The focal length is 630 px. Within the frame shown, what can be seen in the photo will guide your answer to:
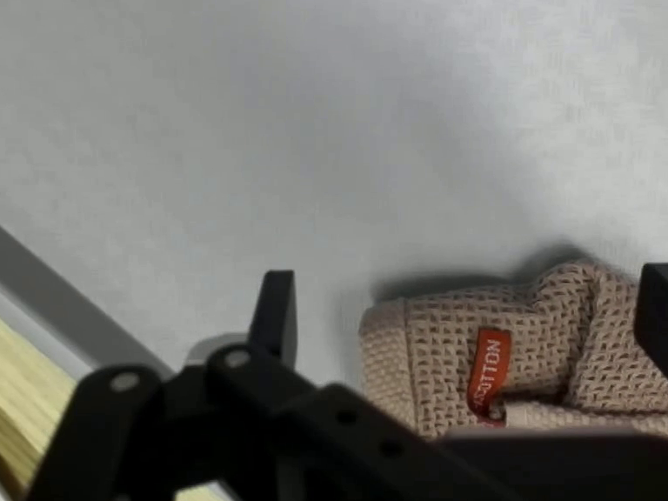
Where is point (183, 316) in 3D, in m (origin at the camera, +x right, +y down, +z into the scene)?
(-0.060, 0.026, 0.255)

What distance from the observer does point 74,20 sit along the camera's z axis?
223 millimetres

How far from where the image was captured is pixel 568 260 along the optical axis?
0.785 ft

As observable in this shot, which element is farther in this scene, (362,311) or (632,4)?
(362,311)

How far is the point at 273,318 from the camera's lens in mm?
131

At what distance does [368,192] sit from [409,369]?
0.215 ft

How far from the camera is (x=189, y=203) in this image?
241mm

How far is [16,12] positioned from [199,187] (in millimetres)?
88

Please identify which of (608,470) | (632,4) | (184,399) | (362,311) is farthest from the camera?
(362,311)

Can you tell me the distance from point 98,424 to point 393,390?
0.467 ft

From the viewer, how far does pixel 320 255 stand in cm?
24.4

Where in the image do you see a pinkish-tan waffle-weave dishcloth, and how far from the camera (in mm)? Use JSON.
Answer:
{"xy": [442, 340], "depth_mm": 224}

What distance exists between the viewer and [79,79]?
0.229 meters

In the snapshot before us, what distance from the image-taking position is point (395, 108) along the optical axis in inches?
8.88

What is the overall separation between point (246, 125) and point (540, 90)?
4.18 inches

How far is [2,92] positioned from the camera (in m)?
0.232

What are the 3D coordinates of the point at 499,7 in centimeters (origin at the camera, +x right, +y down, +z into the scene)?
(5.7, -8.4, 21.3)

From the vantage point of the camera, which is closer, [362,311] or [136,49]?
[136,49]
